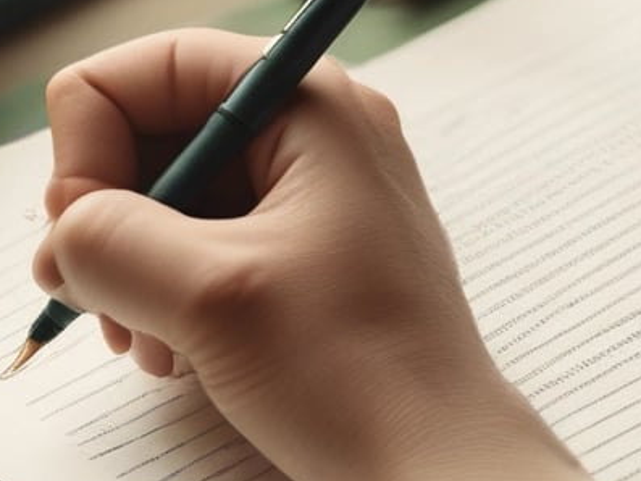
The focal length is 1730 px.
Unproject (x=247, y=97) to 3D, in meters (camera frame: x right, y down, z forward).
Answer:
(-0.02, -0.05, 0.60)

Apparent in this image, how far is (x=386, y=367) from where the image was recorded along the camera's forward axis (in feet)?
1.80

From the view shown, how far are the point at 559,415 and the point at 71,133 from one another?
20 cm

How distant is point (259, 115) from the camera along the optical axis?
0.60m

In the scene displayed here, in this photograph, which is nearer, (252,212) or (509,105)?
(252,212)

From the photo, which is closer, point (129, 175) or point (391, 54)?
point (129, 175)

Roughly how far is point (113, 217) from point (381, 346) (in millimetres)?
97

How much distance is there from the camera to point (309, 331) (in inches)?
21.5

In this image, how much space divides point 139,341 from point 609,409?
0.17 m

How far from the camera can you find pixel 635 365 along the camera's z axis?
625 millimetres

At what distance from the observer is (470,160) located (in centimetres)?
71

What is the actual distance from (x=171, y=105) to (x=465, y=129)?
0.50ft

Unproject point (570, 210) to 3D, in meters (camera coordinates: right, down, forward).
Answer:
(0.10, -0.01, 0.69)

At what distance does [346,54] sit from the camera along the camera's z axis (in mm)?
766

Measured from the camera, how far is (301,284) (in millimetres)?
553

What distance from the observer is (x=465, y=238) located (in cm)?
68

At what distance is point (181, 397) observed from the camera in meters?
0.62

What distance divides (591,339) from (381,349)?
117 mm

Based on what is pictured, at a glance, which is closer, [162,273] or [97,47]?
[162,273]

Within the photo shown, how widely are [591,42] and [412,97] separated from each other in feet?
0.30

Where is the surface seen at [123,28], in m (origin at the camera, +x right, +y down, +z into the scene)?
(-0.09, -0.09, 0.78)
